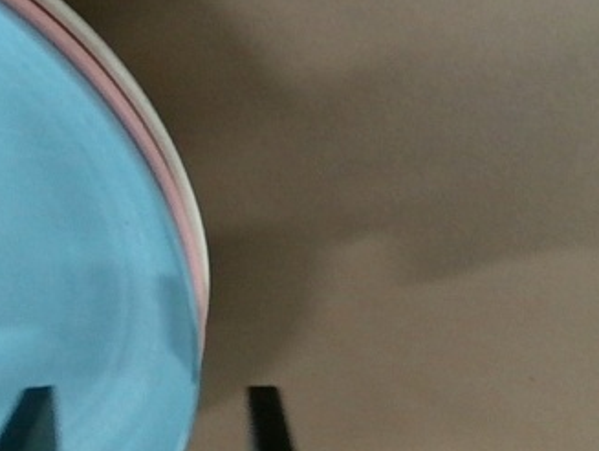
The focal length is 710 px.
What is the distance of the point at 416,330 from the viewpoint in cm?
22.2

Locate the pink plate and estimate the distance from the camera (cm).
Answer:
(158, 158), 14.8 cm

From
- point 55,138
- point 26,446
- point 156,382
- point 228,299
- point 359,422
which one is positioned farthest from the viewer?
point 359,422

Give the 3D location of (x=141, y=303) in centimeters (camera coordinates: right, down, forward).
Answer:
(-4.0, 2.0, 18.1)

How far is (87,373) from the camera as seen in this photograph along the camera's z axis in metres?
0.200

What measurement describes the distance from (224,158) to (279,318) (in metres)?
0.058

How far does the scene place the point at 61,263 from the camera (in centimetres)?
18.8

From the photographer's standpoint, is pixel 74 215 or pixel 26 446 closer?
pixel 26 446

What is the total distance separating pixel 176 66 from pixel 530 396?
0.149 m

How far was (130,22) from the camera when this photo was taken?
0.168m

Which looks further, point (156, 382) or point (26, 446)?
point (156, 382)

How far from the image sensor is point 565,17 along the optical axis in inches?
6.51

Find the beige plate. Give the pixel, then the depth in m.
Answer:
(79, 30), 0.139 m

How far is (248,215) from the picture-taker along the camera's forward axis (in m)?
0.201

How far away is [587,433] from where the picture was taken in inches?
9.53

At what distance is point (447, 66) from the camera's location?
0.173m

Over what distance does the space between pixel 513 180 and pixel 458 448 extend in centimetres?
10.4

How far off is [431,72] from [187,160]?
67 millimetres

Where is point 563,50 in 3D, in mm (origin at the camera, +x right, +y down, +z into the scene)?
(60, -41, 170)
